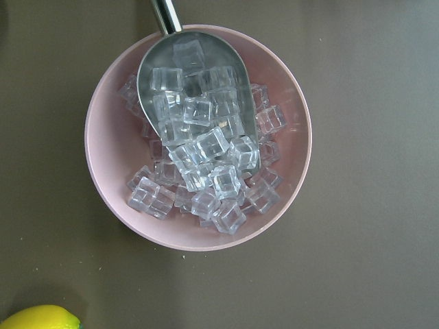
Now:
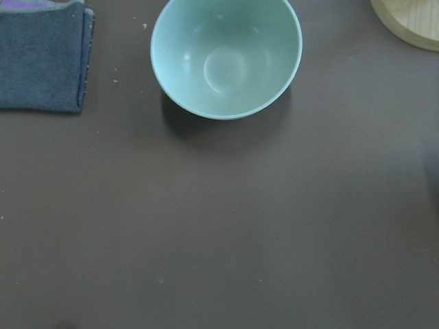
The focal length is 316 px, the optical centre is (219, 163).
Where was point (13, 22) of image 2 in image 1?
out of view
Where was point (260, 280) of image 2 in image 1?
out of view
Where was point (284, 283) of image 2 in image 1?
out of view
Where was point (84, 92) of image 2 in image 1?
out of view
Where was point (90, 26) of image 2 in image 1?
out of view
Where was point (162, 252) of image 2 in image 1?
out of view
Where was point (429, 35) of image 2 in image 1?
out of view
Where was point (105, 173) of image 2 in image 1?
out of view
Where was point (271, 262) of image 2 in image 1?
out of view
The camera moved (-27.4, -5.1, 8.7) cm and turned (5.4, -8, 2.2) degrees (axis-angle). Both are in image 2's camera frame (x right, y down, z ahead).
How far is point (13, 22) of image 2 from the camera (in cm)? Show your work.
Same point in image 1: out of view, so can't triangulate
Estimated depth ≈ 35.5 cm
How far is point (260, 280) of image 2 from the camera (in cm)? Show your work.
Same point in image 1: out of view, so can't triangulate
Estimated depth ≈ 31.4 cm
